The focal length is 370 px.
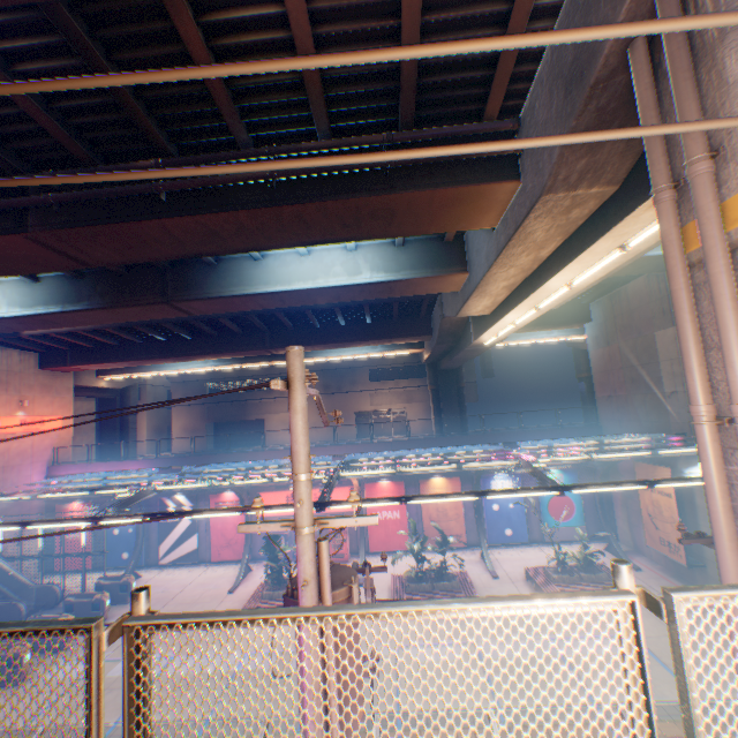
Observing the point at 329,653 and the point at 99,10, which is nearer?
the point at 329,653

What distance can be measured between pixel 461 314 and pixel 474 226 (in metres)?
6.32

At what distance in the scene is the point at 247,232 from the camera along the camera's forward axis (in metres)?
9.23

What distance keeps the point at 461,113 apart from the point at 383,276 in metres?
6.05

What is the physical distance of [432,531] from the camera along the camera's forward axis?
23.7 m

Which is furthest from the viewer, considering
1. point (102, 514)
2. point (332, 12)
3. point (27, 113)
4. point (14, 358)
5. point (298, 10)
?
point (14, 358)

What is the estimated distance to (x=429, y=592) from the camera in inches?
679

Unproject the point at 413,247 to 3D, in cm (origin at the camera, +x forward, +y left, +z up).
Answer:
(1357, -163, 447)

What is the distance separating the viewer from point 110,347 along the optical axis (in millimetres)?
25625

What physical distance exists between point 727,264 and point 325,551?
204 inches

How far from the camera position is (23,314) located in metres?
14.2

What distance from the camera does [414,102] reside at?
729 cm

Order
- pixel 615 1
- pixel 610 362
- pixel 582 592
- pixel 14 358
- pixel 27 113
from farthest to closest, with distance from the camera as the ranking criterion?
pixel 14 358 > pixel 610 362 > pixel 27 113 > pixel 615 1 > pixel 582 592

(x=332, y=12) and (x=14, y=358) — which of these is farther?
(x=14, y=358)

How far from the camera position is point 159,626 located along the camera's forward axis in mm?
1778

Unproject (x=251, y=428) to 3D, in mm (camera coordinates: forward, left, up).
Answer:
(48031, 15235, -7730)

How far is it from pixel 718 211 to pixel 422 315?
20.3m

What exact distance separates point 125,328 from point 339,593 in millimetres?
24877

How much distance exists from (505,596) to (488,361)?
236 ft

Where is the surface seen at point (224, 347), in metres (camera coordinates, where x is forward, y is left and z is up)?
(25.16, 9.87, 1.45)

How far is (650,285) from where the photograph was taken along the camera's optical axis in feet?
60.4

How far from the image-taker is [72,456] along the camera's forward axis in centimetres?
2772
